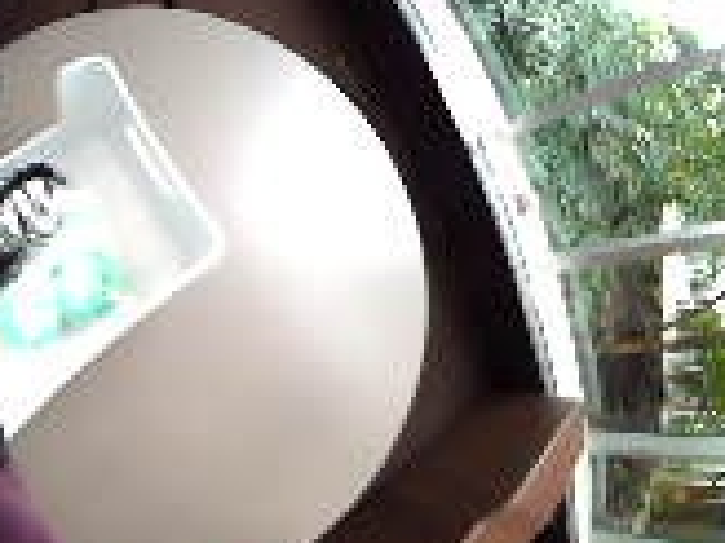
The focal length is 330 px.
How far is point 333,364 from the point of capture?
1.718 feet

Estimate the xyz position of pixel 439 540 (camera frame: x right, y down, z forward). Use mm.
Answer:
(213, 740, 739)

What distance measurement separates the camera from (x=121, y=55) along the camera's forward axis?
370 millimetres

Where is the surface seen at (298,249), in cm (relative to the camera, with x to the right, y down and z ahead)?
(-9.9, -3.4, 50.8)

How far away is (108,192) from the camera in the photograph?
344mm

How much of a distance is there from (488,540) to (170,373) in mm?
1000

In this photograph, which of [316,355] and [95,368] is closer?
[95,368]

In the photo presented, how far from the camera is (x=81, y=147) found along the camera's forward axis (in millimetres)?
322

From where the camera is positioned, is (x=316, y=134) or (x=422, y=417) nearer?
(x=316, y=134)

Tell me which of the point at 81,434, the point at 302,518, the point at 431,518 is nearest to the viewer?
the point at 81,434

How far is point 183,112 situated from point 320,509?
66.6 centimetres

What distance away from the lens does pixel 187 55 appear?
1.405ft

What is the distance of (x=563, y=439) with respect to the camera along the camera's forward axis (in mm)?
1019

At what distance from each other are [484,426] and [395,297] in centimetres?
94.2

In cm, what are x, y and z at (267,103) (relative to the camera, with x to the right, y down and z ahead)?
(-15.5, -27.5, 49.8)

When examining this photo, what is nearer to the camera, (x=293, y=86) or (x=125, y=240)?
(x=125, y=240)

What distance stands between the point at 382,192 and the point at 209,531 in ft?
2.094

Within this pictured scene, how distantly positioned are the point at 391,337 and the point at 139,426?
1.397 ft

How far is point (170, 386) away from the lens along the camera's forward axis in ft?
1.255

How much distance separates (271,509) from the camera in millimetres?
435

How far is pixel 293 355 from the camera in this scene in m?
0.487

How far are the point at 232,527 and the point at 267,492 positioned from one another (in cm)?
7.9

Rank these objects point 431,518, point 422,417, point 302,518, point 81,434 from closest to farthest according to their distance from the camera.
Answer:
point 81,434 < point 302,518 < point 431,518 < point 422,417
